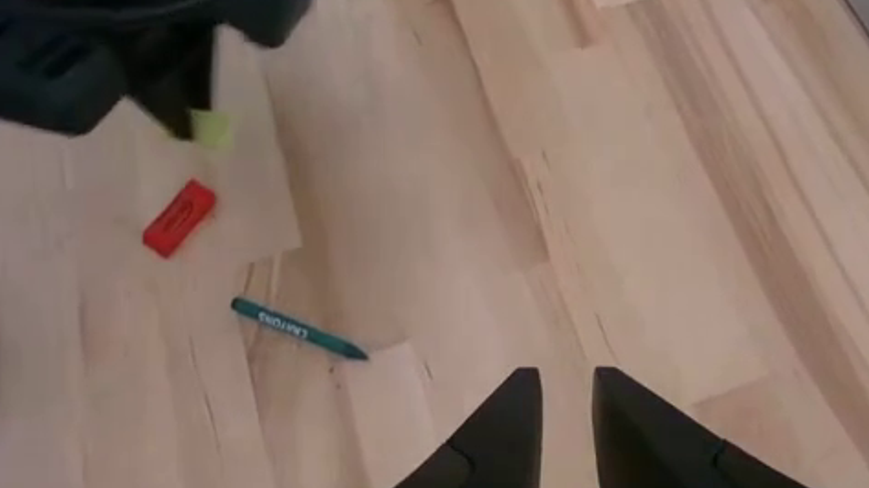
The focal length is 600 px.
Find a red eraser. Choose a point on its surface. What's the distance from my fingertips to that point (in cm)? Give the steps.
Where the fingertips would meet: pixel (575, 390), depth ≈ 10.9 cm
Red eraser: pixel (195, 200), depth ≈ 36.9 cm
Ahead = object depth - fingertip depth = 36.9 - 10.9 = 26.0 cm
Right of the fingertips ≈ -21.2 cm
Down from the fingertips ≈ -7.4 cm
Straight-line distance = √(ahead² + right² + down²) = √(26.0² + (-21.2)² + (-7.4)²) = 34.4 cm
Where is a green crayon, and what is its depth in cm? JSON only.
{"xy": [248, 309], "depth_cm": 34.7}
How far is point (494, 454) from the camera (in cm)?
7.1
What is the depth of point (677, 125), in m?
0.383
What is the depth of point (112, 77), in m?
0.228
